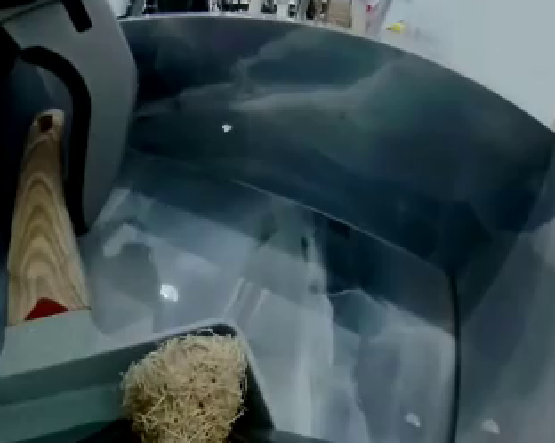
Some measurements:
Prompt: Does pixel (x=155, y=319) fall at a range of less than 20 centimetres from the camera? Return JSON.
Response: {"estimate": true}

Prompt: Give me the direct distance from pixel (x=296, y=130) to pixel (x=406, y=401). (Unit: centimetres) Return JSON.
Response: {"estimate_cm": 18.4}

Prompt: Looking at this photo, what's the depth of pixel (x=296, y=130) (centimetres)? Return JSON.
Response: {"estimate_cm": 20.1}

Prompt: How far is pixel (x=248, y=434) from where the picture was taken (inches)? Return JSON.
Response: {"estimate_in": 2.8}

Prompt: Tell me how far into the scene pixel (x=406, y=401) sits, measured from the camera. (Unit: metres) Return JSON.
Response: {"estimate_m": 0.135}

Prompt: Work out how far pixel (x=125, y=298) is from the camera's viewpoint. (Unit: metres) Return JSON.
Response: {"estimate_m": 0.131}

